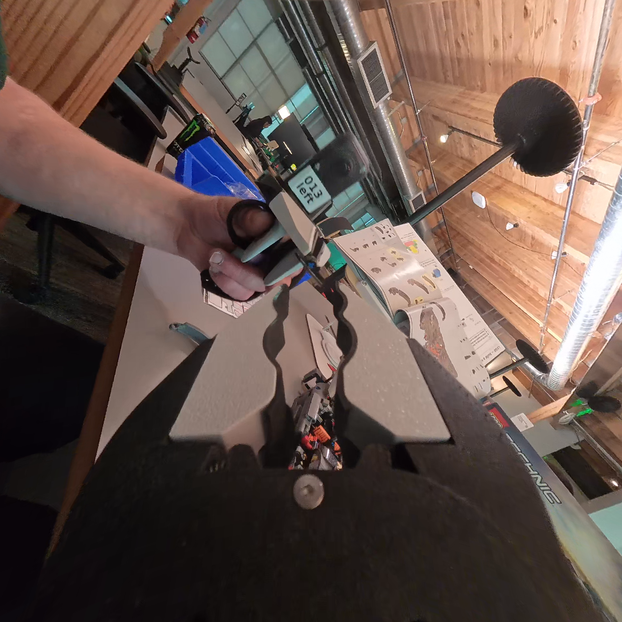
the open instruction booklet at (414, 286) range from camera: 64 cm
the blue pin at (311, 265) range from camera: 15 cm
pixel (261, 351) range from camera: 9 cm
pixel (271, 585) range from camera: 4 cm
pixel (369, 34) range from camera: 410 cm
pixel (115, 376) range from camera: 20 cm
